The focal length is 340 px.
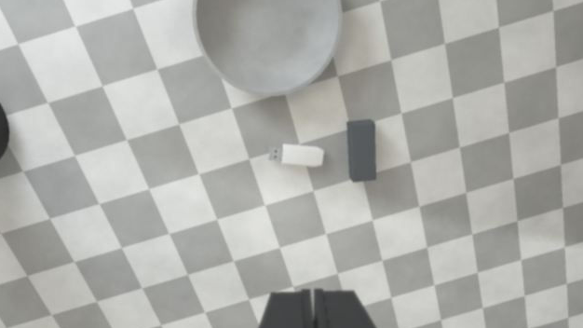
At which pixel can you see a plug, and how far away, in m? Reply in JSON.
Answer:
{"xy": [297, 155], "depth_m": 0.305}

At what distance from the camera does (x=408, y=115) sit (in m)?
0.31

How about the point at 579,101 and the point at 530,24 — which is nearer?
the point at 530,24

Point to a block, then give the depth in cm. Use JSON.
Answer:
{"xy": [361, 150], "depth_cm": 29.8}

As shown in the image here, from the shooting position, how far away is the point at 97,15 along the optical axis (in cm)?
27.0

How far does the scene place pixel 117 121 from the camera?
0.967 ft

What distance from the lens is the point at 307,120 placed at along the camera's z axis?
1.001ft

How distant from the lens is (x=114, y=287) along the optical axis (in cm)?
34.1

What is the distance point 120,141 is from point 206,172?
0.257ft

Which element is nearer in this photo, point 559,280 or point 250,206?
point 250,206

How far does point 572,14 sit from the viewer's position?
29.3 centimetres

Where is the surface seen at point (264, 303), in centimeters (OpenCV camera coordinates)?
(-2.8, 14.7, 35.8)

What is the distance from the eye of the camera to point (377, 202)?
1.092ft

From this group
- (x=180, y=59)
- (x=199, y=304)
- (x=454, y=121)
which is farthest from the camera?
(x=199, y=304)

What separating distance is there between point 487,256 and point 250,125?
0.28 meters

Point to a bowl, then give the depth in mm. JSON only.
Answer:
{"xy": [267, 40], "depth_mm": 280}

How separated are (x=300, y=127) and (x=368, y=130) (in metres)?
0.06

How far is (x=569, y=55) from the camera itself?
303mm

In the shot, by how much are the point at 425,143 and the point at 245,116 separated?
16.9 centimetres

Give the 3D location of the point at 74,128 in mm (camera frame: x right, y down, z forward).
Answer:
(-186, -31, 294)
